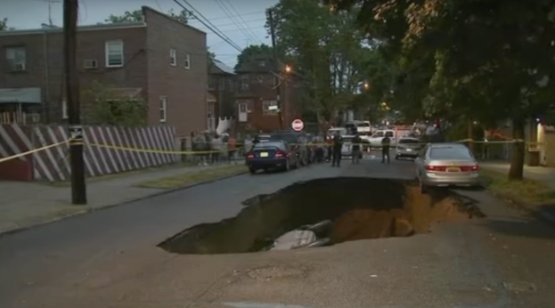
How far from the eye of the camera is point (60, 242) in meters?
11.8

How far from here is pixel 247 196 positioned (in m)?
20.3

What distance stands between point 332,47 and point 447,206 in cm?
5373

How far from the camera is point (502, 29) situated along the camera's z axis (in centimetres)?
1102

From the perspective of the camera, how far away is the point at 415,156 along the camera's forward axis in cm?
4292

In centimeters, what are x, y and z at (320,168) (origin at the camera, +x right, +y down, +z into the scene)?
(206, 71, 3394)

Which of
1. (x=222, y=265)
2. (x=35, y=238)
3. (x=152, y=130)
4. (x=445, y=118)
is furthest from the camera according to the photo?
(x=445, y=118)

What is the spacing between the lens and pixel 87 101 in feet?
121

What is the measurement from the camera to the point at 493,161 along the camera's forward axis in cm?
3708

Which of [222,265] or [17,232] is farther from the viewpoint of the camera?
[17,232]

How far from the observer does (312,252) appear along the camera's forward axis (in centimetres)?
1062

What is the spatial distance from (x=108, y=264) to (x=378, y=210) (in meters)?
11.8

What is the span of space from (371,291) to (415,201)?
13394mm

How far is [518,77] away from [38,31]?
106 feet

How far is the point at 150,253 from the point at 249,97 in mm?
68858

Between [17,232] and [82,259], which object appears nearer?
[82,259]

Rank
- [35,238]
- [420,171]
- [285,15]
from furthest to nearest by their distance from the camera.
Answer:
1. [285,15]
2. [420,171]
3. [35,238]

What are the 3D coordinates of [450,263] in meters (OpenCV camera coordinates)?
(2.36, 1.49, 9.64)

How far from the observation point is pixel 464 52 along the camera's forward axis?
11591 mm

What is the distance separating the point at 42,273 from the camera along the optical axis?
30.0 feet

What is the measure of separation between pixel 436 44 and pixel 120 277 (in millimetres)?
6091

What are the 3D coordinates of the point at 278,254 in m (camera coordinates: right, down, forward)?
(0.01, 1.50, 10.58)

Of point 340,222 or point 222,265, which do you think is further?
point 340,222
